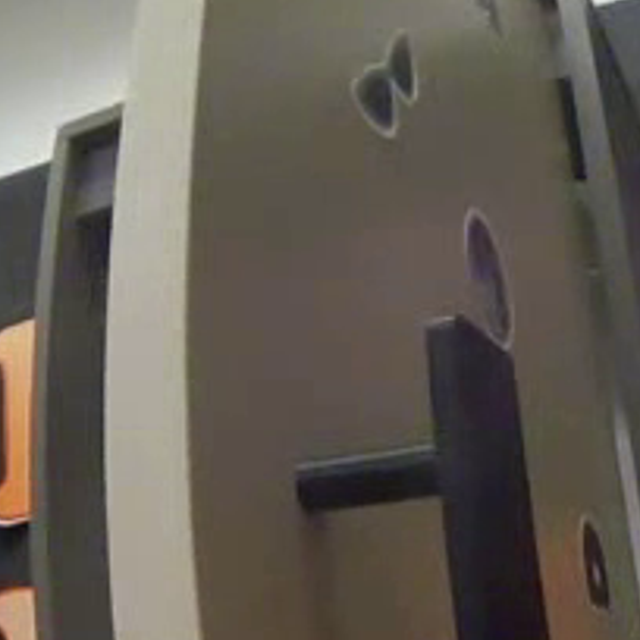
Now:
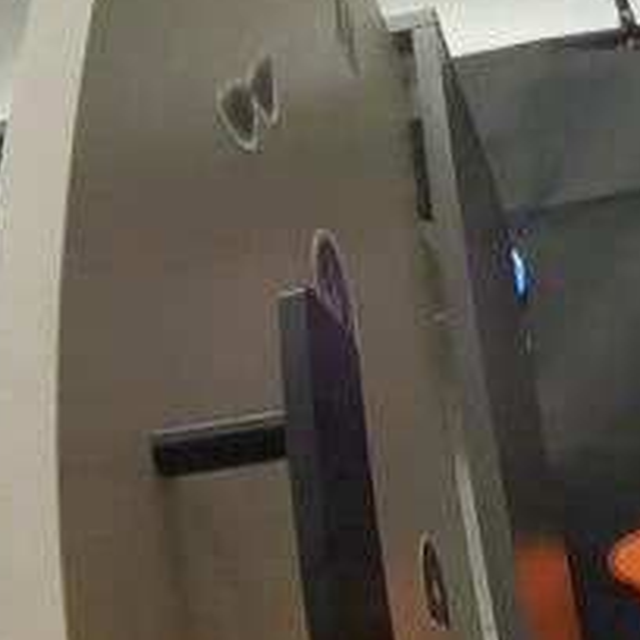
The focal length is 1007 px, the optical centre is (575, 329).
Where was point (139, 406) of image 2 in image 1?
[282, 420]
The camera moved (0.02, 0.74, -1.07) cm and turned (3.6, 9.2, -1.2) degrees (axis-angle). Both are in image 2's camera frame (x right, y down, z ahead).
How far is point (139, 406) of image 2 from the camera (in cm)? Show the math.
In image 1: (282, 420)
Lens distortion: too large to triangulate
Depth by eye: about 13.0 cm
